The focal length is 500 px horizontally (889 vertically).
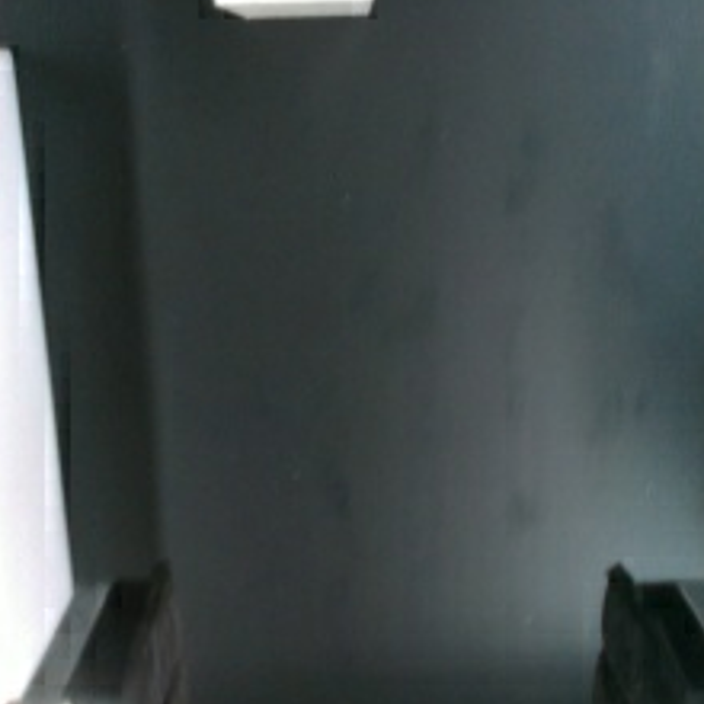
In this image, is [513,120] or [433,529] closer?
[513,120]

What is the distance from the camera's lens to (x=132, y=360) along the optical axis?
0.163 meters

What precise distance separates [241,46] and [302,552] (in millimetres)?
94

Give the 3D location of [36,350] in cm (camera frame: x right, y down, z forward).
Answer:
(-9.8, 0.0, 15.9)

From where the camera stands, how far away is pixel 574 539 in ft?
0.569

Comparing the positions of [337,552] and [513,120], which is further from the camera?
[337,552]

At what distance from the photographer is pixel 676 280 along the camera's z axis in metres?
0.159

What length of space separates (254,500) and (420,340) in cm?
6.4

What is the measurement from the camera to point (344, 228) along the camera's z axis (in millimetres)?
156

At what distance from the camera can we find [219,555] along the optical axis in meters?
0.175

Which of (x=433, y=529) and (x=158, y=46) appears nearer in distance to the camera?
(x=158, y=46)

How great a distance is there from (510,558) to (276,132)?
11.2cm

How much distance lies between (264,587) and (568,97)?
0.435ft

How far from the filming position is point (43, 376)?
0.162m

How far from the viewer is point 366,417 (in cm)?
16.7

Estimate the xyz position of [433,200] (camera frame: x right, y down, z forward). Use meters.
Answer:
(0.025, -0.026, 0.155)

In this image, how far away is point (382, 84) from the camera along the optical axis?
149mm

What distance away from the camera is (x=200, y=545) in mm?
174

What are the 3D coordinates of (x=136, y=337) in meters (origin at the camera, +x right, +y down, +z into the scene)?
(-0.069, -0.003, 0.162)

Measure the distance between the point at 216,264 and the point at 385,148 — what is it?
0.056 m

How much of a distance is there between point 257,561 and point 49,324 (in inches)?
3.11
